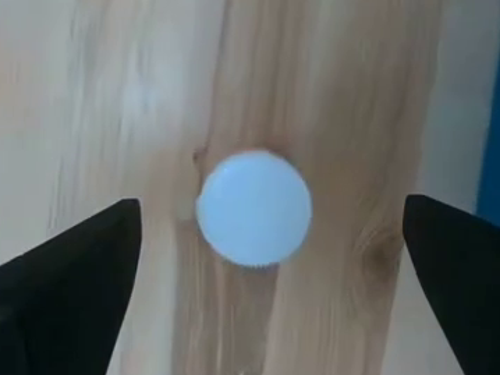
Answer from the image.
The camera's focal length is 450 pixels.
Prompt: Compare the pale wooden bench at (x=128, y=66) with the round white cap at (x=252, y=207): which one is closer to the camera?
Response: round white cap

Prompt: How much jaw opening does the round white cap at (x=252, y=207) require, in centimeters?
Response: 2.6

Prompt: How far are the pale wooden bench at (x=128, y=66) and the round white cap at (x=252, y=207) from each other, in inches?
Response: 3.3

